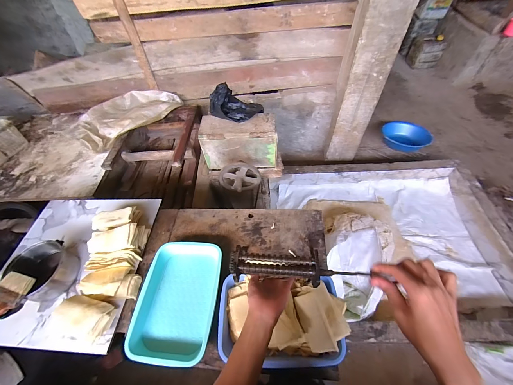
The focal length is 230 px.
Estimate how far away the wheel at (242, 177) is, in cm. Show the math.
Edge pixels: (218, 177), (261, 177)
Real size ≈ 20.4 cm
Apparent size = 261 − 218 = 43 px
Depth = focal length × real size / apparent size = 230 × 20.4 / 43 = 109.1 cm
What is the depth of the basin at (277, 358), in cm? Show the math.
Edge pixels: (217, 340), (346, 341)
Real size ≈ 33.0 cm
Apparent size = √((346 − 217)² + (341 − 340)²) = 129 px
Depth = focal length × real size / apparent size = 230 × 33.0 / 129 = 58.8 cm
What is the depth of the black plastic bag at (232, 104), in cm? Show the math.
Edge pixels: (217, 84), (263, 112)
Real size ≈ 24.3 cm
Apparent size = √((263 − 217)² + (112 − 84)²) = 54 px
Depth = focal length × real size / apparent size = 230 × 24.3 / 54 = 103.5 cm
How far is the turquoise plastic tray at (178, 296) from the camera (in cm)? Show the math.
Edge pixels: (188, 241), (160, 366)
Real size ≈ 36.8 cm
Apparent size = √((188 − 160)² + (366 − 241)²) = 128 px
Depth = focal length × real size / apparent size = 230 × 36.8 / 128 = 66.1 cm
